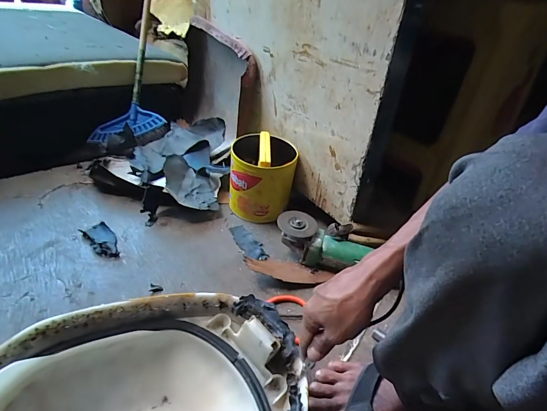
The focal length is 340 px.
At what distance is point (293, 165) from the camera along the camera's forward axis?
0.72 meters

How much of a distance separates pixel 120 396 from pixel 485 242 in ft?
1.41

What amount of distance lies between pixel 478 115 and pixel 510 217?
2.492 ft

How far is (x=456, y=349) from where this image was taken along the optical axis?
24.7 cm

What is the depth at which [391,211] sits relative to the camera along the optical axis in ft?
2.68

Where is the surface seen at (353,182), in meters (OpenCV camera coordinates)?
(0.156, -0.045, 0.660)

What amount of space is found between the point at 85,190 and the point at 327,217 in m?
0.58

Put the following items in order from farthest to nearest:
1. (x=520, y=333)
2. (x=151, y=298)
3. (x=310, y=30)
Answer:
(x=310, y=30), (x=151, y=298), (x=520, y=333)

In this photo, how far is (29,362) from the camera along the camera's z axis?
1.097 ft

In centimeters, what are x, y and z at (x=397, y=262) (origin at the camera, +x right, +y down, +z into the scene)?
(12.7, 5.8, 34.4)

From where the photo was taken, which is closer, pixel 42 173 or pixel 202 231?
pixel 202 231

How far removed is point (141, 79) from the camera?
97.7cm

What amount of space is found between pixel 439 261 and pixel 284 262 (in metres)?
0.49

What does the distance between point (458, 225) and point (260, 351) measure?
306 mm

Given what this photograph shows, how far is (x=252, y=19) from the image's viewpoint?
74.6 centimetres

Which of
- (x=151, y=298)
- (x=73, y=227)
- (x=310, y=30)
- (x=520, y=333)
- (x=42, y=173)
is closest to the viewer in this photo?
(x=520, y=333)

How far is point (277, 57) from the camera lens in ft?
2.36

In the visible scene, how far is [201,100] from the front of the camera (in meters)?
1.14

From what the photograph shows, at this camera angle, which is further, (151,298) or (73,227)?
(73,227)

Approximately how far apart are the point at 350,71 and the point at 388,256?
36.5cm

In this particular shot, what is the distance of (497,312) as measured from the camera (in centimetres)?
20.1

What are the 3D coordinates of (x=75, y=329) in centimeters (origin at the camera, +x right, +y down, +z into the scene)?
(-22.5, 14.0, 38.0)

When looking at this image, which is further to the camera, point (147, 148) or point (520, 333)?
point (147, 148)
